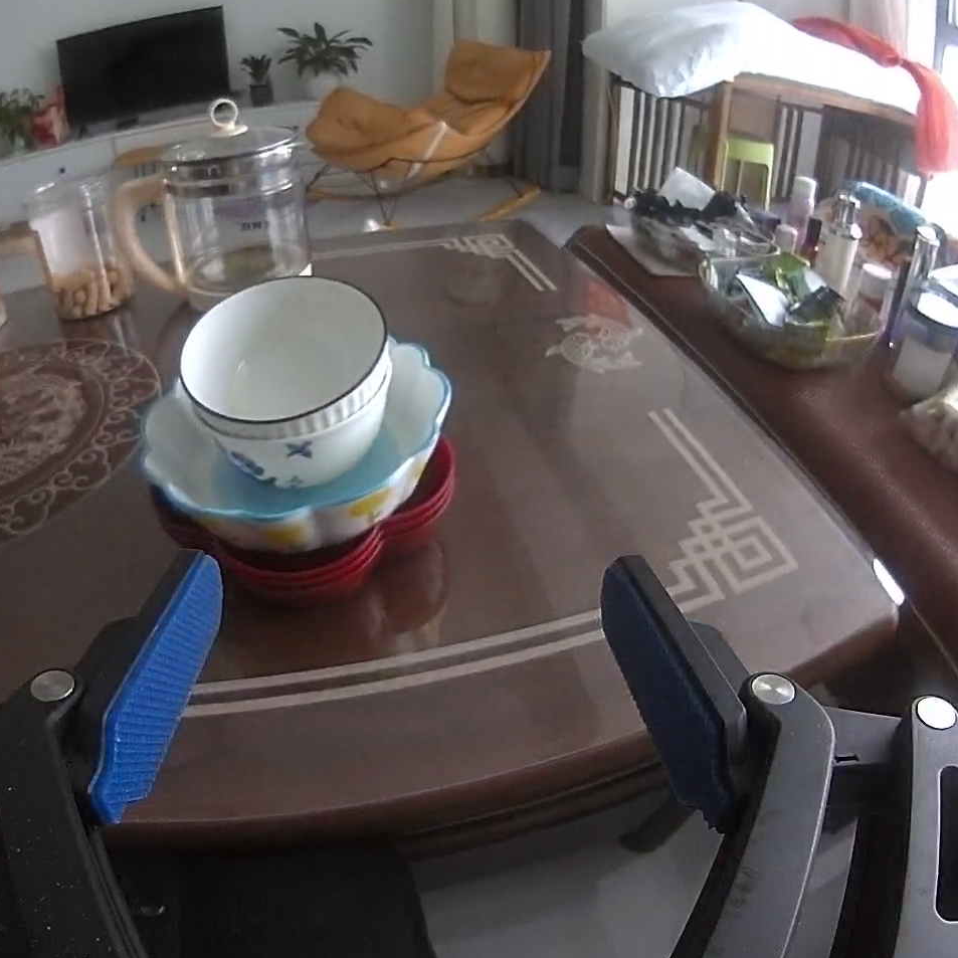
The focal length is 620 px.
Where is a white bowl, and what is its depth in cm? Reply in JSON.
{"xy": [286, 359], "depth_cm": 34.4}
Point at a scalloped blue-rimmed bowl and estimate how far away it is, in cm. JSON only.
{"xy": [174, 472], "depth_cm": 31.9}
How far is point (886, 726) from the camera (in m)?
0.07
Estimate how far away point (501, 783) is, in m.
0.24
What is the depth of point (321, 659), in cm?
30.2
